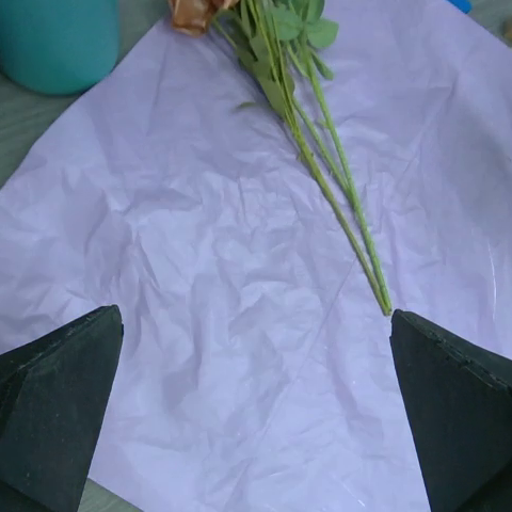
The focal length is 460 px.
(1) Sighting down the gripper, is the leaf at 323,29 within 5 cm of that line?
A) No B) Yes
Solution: A) No
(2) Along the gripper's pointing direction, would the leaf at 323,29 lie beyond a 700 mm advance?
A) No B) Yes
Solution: A) No
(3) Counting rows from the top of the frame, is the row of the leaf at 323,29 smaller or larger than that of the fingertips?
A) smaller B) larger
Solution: A) smaller
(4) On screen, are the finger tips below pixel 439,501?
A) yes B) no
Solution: B) no
